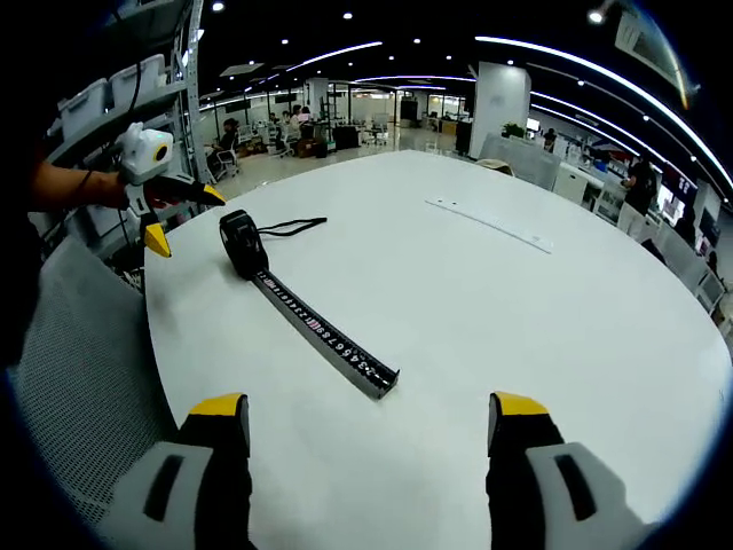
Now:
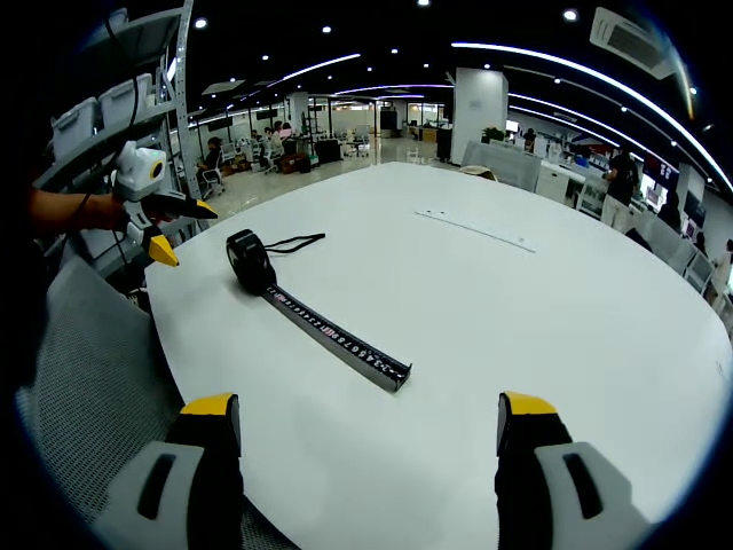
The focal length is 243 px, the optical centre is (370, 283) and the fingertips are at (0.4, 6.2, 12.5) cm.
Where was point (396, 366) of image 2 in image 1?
[383, 370]
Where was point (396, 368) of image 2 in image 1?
[383, 373]
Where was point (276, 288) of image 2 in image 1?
[267, 273]
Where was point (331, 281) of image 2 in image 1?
[326, 268]
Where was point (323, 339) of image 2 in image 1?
[307, 333]
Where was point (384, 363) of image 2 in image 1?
[369, 366]
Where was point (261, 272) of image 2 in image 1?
[253, 255]
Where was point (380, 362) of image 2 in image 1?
[365, 364]
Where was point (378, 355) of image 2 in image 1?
[364, 356]
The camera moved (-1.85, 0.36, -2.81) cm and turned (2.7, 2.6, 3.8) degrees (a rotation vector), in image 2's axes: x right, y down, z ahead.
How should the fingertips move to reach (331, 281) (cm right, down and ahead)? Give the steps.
Same point in image 1: (326, 268)
Lens distortion: small
With the camera's turn undone = (326, 268) rotated by (-2.7, -2.6, -3.8) degrees = (314, 283)
Shift in x = 314 − 331 = -17 px
Pixels from centre = 314 − 370 = -56 px
Depth = (focal length × move right − pixels from centre × move ahead) / shift = (243 × (-1.85) − (-56) × (-2.81)) / (-17) = (-449.55 − 157.36) / (-17) = -606.91 / (-17) = 35.7 cm
Right of the camera = (x − centre x) × depth / focal length = (331 − 370) × 35.7 / 243 = -5.7 cm
Down from the camera = (y − centre y) × depth / focal length = (281 − 283) × 35.7 / 243 = -0.3 cm
Offset = (right, down, depth) − fingertips = (-5.7, -0.3, 35.7) − (0.4, 6.2, 12.5) = (-6.1, -6.5, 23.2) cm
Between the fingers? no
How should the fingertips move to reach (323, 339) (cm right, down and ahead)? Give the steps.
Same point in image 1: (307, 333)
Lens distortion: small
With the camera's turn undone = (307, 333) rotated by (-2.7, -2.6, -3.8) degrees = (298, 350)
Shift in x = 298 − 323 = -25 px
Pixels from centre = 298 − 370 = -72 px
Depth = (focal length × move right − pixels from centre × move ahead) / shift = (243 × (-1.85) − (-72) × (-2.81)) / (-25) = (-449.55 − 202.32) / (-25) = -651.87 / (-25) = 26.1 cm
Right of the camera ≈ -5.2 cm
Down from the camera ≈ 6.2 cm
Offset = (right, down, depth) − fingertips = (-5.2, 6.2, 26.1) − (0.4, 6.2, 12.5) = (-5.6, 0.0, 13.6) cm
Between the fingers? no
